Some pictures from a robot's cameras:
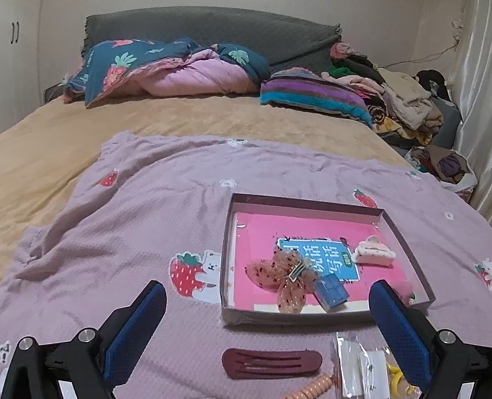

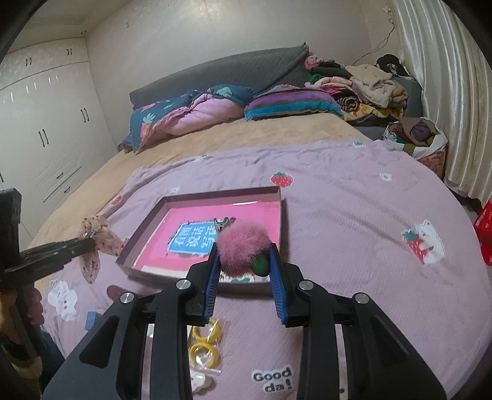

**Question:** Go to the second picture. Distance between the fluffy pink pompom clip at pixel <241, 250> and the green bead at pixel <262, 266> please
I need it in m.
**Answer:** 0.015

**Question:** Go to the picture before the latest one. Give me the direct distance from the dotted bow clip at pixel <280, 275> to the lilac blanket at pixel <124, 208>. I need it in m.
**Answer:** 0.271

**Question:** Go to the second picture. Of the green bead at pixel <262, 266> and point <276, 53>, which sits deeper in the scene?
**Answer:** point <276, 53>

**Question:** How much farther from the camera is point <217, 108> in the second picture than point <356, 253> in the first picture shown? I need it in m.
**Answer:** 0.842

